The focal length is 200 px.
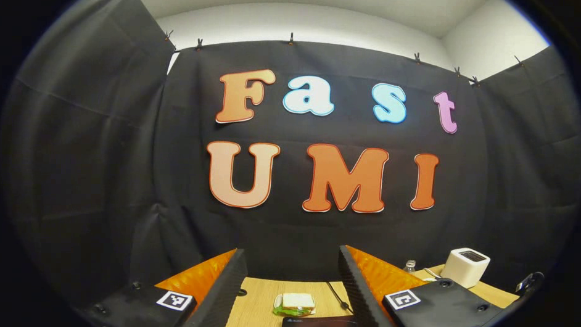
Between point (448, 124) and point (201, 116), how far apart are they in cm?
119.4

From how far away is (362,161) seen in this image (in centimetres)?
72.4

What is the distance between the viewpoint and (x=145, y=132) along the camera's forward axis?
0.659 meters

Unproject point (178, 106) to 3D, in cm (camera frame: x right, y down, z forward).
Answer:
(-52.8, -30.4, 78.7)

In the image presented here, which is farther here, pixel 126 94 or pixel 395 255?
pixel 395 255

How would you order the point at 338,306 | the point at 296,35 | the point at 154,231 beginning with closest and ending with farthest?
the point at 338,306, the point at 154,231, the point at 296,35

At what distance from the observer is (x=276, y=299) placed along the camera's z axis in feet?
1.813

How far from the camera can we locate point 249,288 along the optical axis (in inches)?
24.51

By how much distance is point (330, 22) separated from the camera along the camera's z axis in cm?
113.0

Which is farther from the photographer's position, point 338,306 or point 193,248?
point 193,248

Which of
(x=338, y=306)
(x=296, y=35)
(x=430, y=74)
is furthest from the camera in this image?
(x=296, y=35)

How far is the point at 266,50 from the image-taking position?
815mm

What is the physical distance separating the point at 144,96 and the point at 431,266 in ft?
5.263

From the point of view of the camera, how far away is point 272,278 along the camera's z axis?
0.722 metres

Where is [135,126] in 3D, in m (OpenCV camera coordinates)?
(-0.619, -0.163, 0.594)

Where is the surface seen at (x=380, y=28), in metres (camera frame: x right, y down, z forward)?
(0.731, -1.233, 1.099)

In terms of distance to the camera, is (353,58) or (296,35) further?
(296,35)

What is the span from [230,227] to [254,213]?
13.1cm

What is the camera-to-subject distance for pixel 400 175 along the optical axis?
72.4 centimetres

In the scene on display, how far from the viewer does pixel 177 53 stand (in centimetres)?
82.1

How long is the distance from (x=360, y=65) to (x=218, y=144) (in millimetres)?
768

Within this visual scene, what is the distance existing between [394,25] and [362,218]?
68.08 inches

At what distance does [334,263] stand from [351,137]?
597 mm
